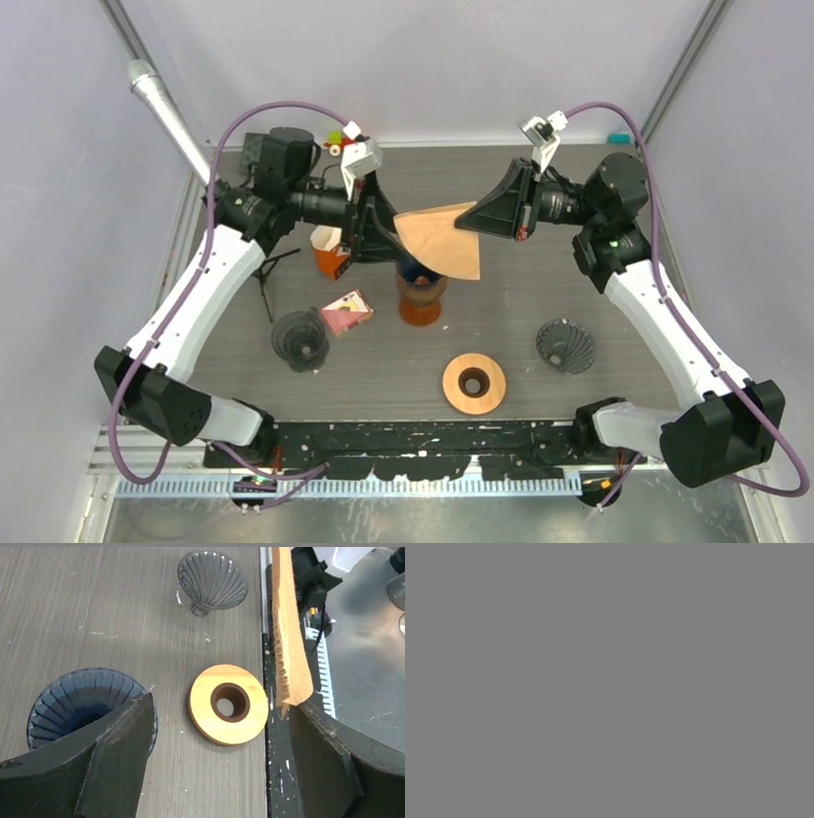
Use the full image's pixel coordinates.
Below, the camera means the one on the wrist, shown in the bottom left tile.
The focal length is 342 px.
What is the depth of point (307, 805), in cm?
11.4
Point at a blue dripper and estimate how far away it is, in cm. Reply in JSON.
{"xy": [77, 702], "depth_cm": 29.3}
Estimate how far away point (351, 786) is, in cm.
7.5
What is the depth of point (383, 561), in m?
0.821
